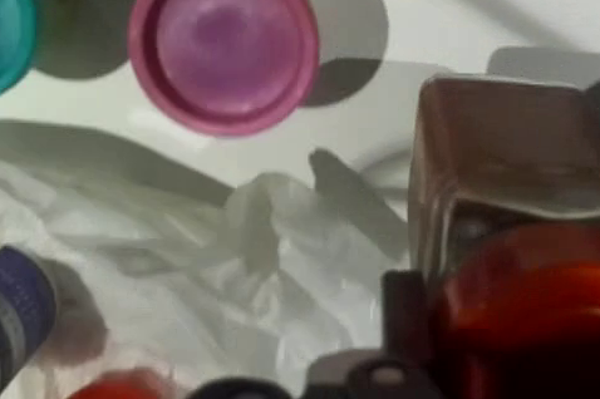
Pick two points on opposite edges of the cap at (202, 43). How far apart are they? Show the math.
Physical size ≈ 5.0 cm
Endpoints: (129, 43), (319, 43)
Size in pixels = 319 - 129 = 190 px
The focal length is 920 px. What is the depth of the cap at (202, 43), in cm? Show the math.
Depth = focal length × physical size / size in pixels = 920 × 5.0 / 190 = 24.2 cm
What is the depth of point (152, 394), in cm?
31.4
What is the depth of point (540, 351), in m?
0.138
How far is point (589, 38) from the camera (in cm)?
29.7
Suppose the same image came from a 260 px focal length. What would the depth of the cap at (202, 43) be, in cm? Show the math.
Depth = focal length × physical size / size in pixels = 260 × 5.0 / 190 = 6.8 cm
